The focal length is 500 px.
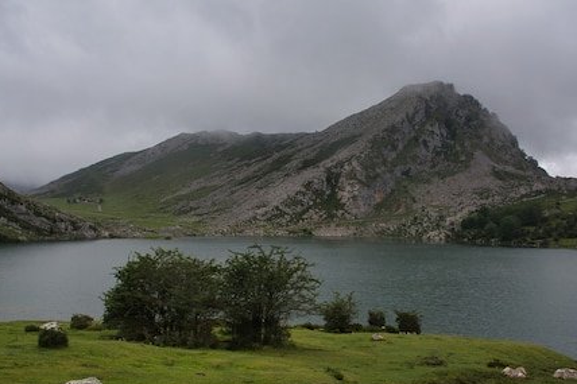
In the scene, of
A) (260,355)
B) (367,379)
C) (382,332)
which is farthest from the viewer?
(382,332)

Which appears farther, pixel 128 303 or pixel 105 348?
pixel 128 303

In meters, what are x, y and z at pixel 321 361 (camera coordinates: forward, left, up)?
(41.74, -2.76, -14.13)

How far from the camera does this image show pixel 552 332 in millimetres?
77874

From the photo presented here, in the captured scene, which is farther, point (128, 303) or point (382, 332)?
point (382, 332)

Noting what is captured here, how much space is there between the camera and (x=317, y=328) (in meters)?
69.7

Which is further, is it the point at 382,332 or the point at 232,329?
the point at 382,332

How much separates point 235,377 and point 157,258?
24.1m

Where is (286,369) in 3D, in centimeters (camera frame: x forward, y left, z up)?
(3650, 12, -1289)

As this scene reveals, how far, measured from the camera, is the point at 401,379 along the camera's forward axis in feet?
121

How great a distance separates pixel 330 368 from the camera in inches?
1514

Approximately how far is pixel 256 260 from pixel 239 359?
513 inches

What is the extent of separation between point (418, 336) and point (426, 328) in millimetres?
21353

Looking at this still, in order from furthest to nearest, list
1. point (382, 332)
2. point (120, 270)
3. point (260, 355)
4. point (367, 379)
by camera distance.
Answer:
1. point (382, 332)
2. point (120, 270)
3. point (260, 355)
4. point (367, 379)

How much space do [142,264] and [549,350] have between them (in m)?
45.3

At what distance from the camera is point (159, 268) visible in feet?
167

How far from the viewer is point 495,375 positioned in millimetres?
40494

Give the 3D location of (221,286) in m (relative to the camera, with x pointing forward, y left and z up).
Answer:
(49.28, 6.43, -9.26)

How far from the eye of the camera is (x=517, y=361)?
4673 centimetres

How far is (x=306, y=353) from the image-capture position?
4564cm

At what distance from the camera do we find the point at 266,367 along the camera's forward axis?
36994 mm

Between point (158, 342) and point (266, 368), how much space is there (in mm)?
13682

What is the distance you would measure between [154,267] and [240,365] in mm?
18095
